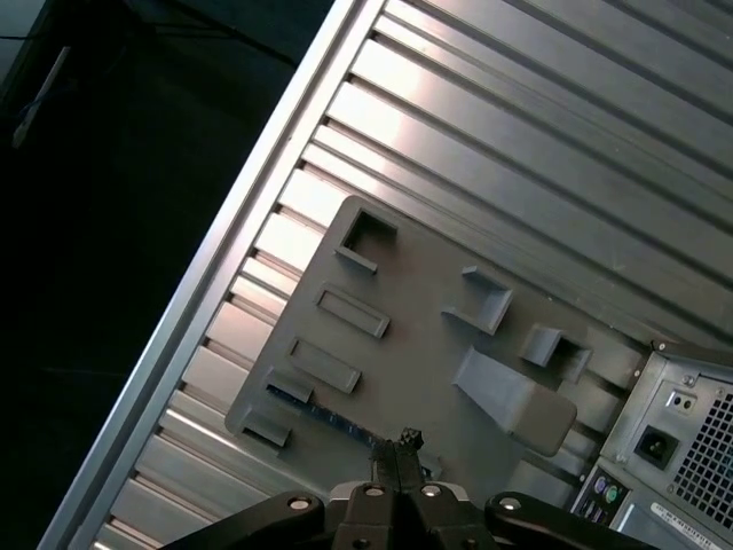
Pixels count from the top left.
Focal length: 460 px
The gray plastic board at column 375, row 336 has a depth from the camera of 35.0 centimeters.
